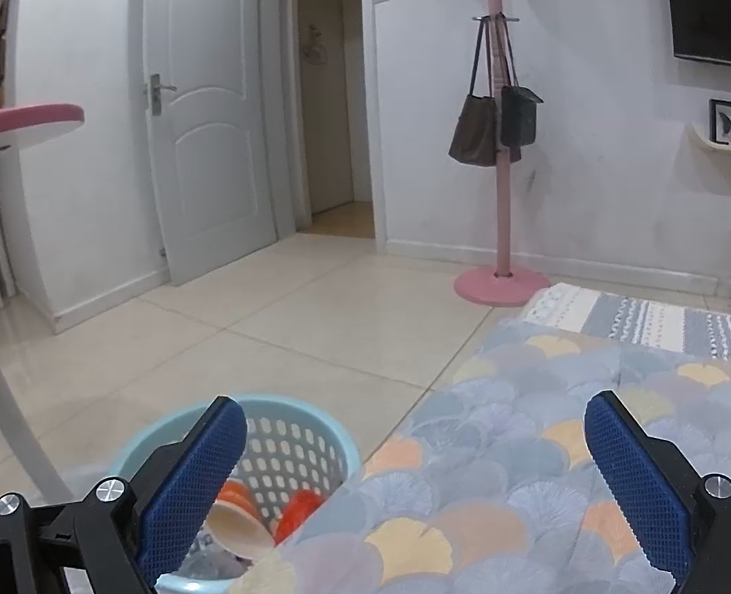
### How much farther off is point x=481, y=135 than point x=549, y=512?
1.07 meters

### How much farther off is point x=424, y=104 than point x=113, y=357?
0.36 meters

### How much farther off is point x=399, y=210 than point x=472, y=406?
1.63 meters

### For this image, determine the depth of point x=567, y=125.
1.39 meters

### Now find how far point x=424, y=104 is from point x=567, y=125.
0.62 meters

